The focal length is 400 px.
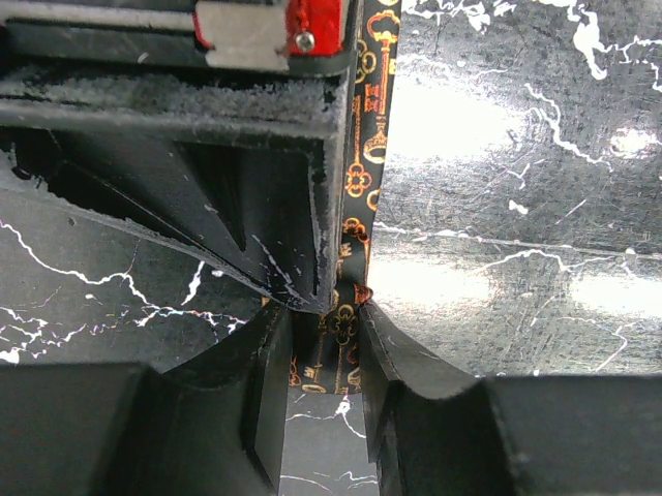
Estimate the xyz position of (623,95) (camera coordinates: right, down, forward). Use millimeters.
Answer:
(107, -58, 147)

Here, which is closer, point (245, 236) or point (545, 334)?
point (245, 236)

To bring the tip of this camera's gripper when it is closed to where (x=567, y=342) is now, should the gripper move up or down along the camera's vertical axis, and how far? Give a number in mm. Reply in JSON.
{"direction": "down", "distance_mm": 20}

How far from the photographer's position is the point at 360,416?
17.5 centimetres

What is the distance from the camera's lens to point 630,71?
0.145 m

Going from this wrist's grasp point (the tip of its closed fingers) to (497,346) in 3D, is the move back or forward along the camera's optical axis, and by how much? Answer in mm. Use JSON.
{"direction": "forward", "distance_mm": 22}

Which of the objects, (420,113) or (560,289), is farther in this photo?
(560,289)

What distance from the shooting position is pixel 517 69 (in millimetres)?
142

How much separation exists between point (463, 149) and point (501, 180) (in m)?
0.019

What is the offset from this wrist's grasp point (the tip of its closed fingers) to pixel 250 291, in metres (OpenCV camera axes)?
(-0.029, -0.004, 0.006)

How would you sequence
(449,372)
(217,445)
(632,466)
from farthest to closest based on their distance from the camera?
(449,372), (217,445), (632,466)

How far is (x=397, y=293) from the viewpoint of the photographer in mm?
161

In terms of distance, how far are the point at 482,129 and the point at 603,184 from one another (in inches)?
2.18

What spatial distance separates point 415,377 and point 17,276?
0.149 metres

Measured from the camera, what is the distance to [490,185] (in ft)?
0.499

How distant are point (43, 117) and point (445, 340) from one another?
0.154 metres

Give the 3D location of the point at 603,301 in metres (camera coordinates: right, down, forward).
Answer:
(0.116, 0.021, 0.170)

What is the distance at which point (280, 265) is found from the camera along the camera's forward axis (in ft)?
0.324

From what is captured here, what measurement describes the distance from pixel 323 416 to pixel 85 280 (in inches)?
4.31

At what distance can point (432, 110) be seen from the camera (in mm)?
143

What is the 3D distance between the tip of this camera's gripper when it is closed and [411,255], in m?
0.038

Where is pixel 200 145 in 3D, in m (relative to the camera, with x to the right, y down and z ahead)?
(-0.021, -0.017, 0.063)

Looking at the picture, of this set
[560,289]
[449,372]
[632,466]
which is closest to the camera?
[632,466]

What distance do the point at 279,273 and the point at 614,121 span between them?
0.140 metres

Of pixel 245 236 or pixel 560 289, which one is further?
pixel 560 289

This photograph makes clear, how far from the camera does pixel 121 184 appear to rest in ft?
0.262

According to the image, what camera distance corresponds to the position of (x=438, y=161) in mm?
148
